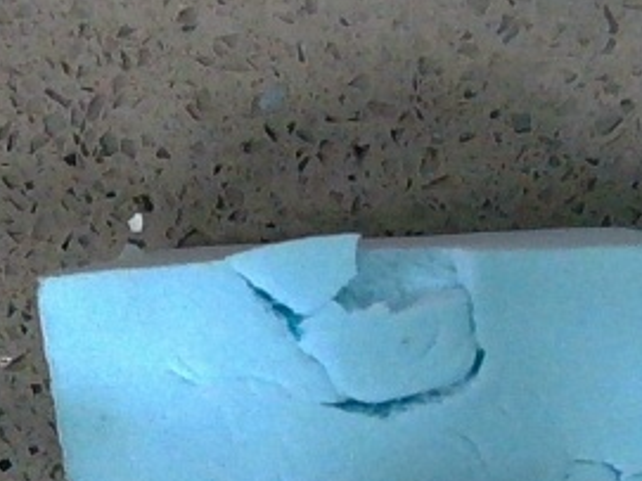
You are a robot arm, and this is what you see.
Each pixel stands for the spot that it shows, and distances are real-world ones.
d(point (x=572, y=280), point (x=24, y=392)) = 88 mm
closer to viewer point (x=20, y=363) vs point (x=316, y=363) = point (x=316, y=363)
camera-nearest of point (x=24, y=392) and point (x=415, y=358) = point (x=415, y=358)
